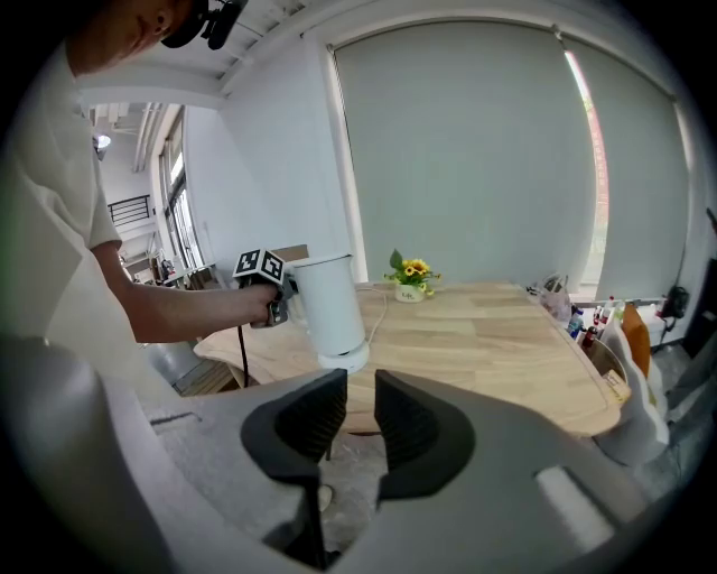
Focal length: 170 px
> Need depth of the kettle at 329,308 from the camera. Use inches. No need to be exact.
about 13 in
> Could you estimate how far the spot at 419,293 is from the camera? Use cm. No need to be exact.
about 66 cm
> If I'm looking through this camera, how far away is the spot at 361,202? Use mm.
about 1065 mm
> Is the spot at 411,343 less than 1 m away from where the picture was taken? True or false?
true
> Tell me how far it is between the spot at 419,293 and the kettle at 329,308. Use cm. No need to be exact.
about 44 cm
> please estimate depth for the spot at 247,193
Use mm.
about 1213 mm
